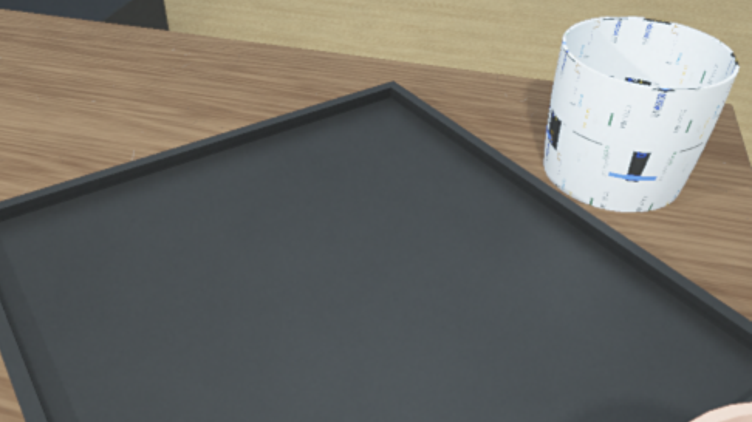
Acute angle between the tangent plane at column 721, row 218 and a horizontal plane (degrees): 0
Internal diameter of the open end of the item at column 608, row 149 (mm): 79
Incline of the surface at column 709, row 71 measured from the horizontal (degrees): 89
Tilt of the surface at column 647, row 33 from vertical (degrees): 0
